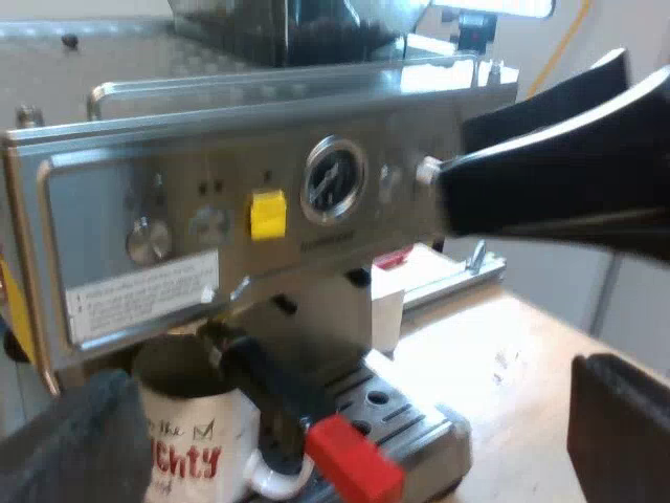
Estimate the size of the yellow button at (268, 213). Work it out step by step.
True size ~ 2.3 cm
Opposite edges: (268, 191), (268, 239)
Apparent size = 239 - 191 = 48 px
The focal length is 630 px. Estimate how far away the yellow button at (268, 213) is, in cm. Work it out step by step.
Depth = focal length * true size / apparent size = 630 * 2.3 / 48 = 30.2 cm
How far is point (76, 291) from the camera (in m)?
0.255
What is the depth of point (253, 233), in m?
0.300
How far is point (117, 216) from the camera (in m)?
0.254
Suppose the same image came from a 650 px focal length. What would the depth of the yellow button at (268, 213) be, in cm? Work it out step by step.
Depth = focal length * true size / apparent size = 650 * 2.3 / 48 = 31.1 cm
